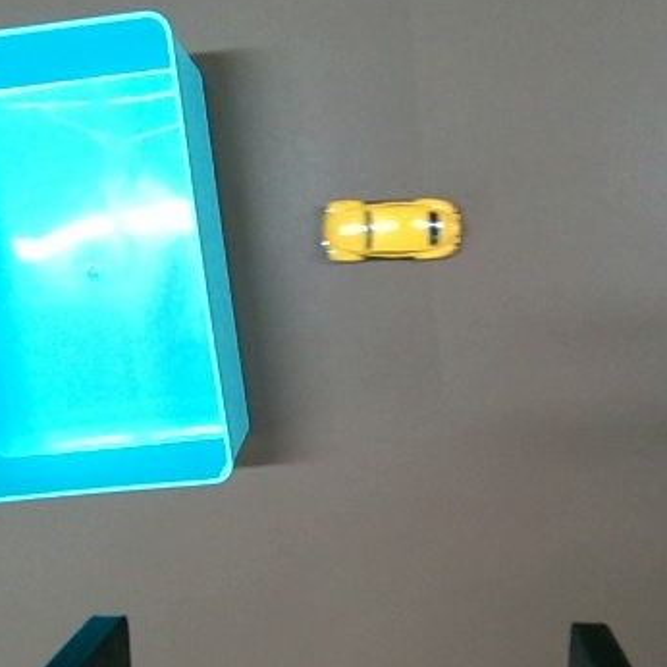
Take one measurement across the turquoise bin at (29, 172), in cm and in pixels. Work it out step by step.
Actual span ≈ 32.4 cm
Opposite edges: (4, 29), (67, 495)
Span in the image = √((67 - 4)² + (495 - 29)²) = 470 px
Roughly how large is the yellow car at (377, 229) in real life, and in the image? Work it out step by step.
Actual span ≈ 10.8 cm
Opposite edges: (322, 231), (461, 228)
Span in the image = √((461 - 322)² + (231 - 228)²) = 139 px
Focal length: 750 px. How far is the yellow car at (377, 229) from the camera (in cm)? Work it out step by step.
Distance = focal length · actual span / span in the image = 750 · 10.8 / 139 = 58.3 cm
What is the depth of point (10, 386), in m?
0.628
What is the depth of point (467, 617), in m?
0.657
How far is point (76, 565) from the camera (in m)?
0.656
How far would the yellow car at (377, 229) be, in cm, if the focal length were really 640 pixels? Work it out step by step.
Distance = focal length · actual span / span in the image = 640 · 10.8 / 139 = 49.7 cm
